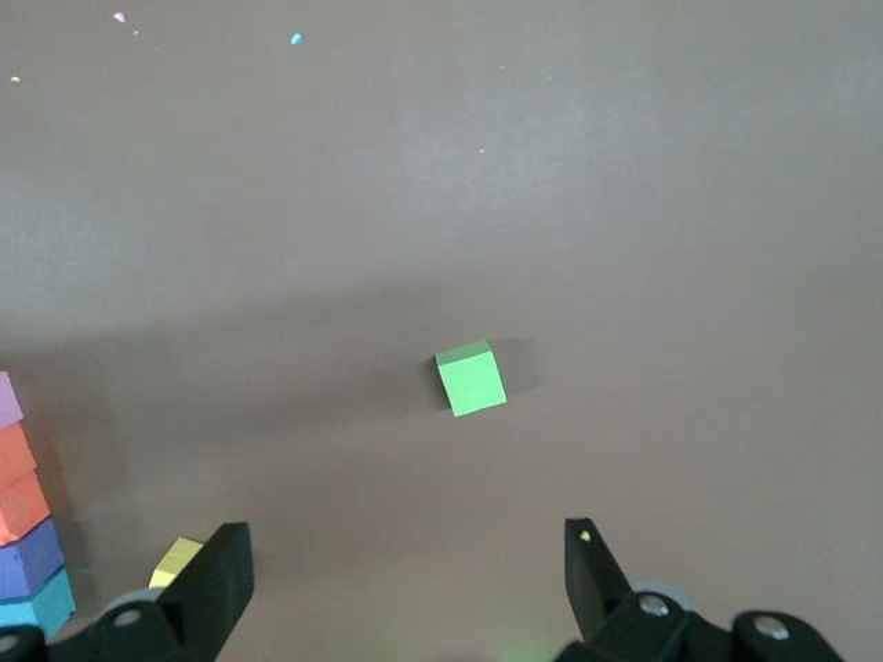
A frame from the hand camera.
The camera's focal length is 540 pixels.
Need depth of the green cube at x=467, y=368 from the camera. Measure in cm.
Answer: 56.6 cm.
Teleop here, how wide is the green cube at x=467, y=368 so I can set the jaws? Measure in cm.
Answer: 5.9 cm.
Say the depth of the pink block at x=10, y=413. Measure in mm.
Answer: 603 mm.
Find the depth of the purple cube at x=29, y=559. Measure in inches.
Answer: 23.7 in.
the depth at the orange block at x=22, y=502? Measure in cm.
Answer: 60.3 cm.
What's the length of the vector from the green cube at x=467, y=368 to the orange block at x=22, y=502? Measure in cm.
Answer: 52.9 cm.
